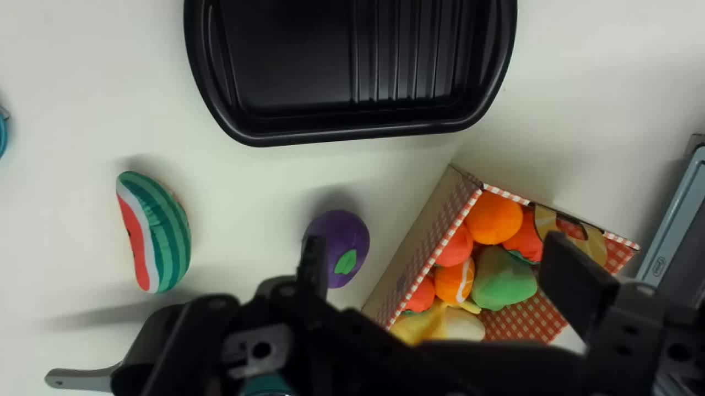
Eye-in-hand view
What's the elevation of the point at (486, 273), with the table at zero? 1.9 in
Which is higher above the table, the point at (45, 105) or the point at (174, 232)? the point at (174, 232)
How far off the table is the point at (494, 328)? 1.9 in
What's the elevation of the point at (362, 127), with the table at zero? 0.8 in
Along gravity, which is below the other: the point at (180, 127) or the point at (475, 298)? the point at (180, 127)
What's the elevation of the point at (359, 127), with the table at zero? 0.7 in
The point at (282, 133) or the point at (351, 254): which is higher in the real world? the point at (351, 254)
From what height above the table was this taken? 14.3 in
